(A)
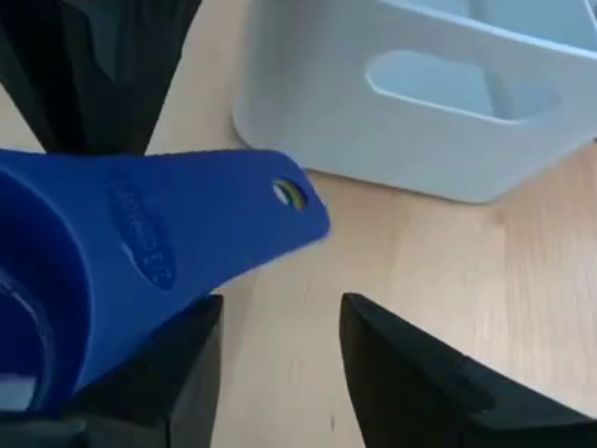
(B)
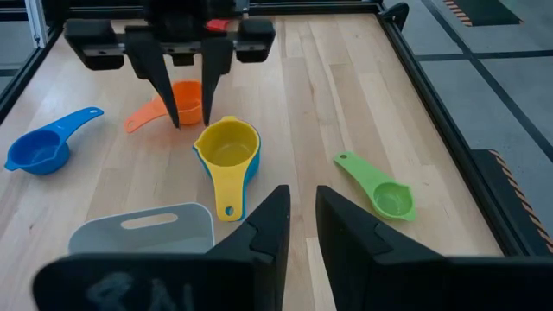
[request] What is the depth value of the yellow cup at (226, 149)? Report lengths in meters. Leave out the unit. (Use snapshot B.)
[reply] 0.399
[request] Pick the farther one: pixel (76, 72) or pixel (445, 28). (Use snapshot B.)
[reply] pixel (445, 28)
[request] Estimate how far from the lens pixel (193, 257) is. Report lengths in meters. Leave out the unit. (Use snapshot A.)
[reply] 0.100
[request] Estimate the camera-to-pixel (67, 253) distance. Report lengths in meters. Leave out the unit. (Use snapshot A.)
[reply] 0.089
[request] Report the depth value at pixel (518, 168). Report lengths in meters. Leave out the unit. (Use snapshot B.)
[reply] 1.428
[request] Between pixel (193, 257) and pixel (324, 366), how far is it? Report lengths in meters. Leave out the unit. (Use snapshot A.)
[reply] 0.076
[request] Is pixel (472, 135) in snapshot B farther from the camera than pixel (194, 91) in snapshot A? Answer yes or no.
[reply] Yes
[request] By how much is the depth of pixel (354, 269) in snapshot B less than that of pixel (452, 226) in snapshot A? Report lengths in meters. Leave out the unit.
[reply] 0.138
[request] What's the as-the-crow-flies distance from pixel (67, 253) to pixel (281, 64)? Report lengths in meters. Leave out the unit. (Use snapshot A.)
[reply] 0.089
